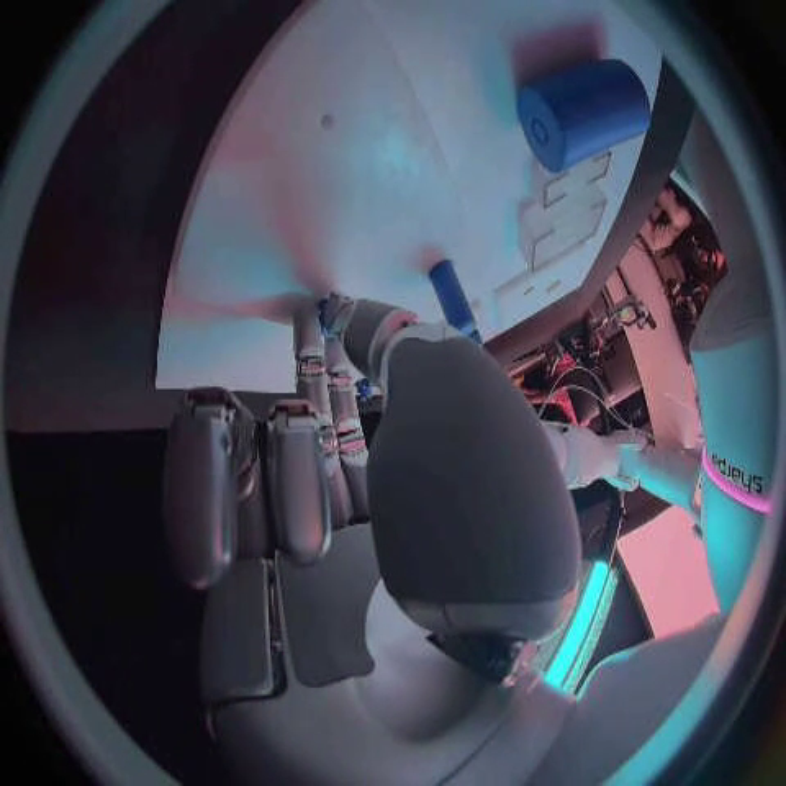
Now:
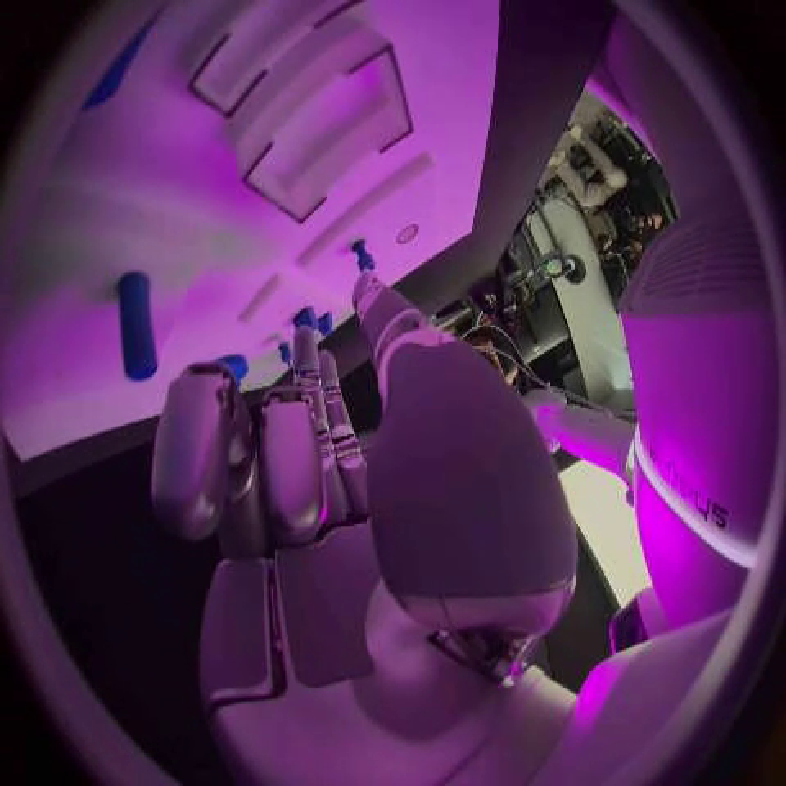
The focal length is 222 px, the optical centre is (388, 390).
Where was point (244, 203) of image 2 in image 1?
[502, 245]
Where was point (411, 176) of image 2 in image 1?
[571, 249]
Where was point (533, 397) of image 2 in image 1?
[615, 436]
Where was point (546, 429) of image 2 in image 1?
[626, 466]
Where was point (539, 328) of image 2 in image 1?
[614, 377]
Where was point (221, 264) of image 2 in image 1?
[466, 278]
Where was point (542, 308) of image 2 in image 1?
[617, 356]
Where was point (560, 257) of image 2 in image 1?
[634, 304]
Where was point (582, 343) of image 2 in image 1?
[652, 395]
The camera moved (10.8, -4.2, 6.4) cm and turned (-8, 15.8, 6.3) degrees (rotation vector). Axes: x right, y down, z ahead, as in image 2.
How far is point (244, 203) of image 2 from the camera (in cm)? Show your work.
Same point in image 1: (502, 245)
Lens distortion: too large to triangulate
Depth by eye ≈ 8.2 cm
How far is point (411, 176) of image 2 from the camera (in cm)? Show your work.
Same point in image 1: (571, 249)
Lens distortion: too large to triangulate
Depth by eye ≈ 12.2 cm
